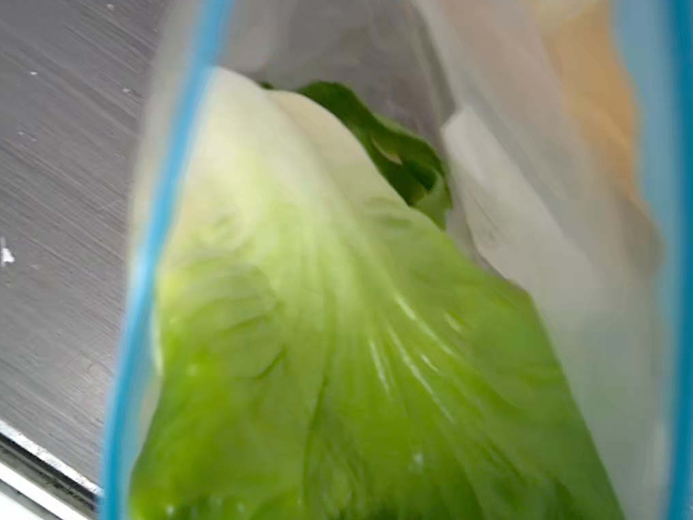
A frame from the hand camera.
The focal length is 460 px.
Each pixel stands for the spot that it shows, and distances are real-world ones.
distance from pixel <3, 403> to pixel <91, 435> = 6.8 centimeters.
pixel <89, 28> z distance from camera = 34.0 centimeters.
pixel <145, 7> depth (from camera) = 34.4 centimeters.
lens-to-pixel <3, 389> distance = 32.0 centimeters.
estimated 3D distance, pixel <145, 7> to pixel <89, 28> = 4.4 centimeters.
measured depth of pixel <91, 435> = 32.3 centimeters.
